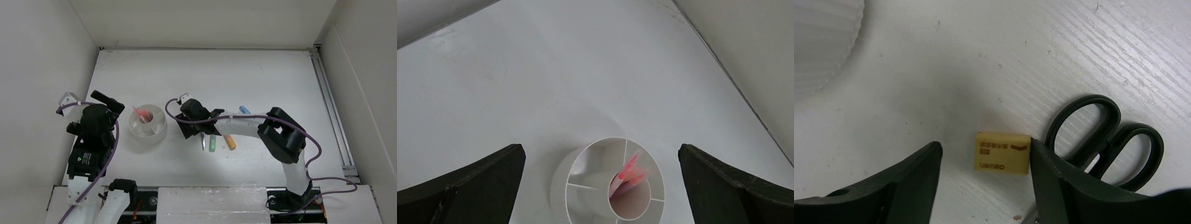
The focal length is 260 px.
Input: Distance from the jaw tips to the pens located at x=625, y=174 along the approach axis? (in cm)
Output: 7 centimetres
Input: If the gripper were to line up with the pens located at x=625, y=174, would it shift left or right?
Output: right
